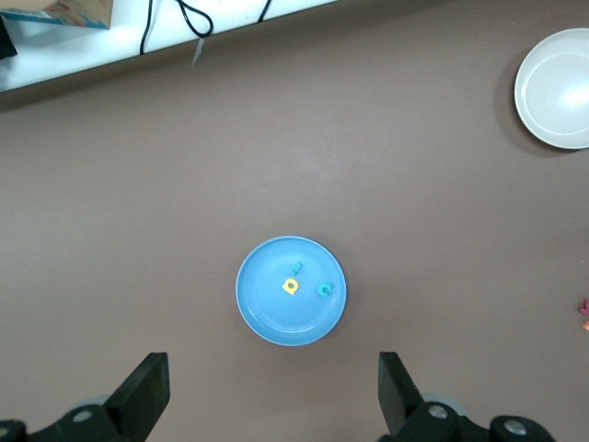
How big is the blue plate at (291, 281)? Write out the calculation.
True size ≈ 19.7 cm
Edges: (236, 291), (345, 291)
Size in the image = 345 − 236 = 109 px
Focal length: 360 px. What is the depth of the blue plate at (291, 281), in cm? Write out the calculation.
Distance from the camera = focal length × true size ÷ size in the image = 360 × 19.7 ÷ 109 = 65.1 cm
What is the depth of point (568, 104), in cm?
60.6
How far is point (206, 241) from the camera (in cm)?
66.9
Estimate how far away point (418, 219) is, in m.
0.639
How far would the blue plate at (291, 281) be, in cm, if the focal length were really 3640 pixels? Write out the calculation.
Distance from the camera = focal length × true size ÷ size in the image = 3640 × 19.7 ÷ 109 = 657.9 cm
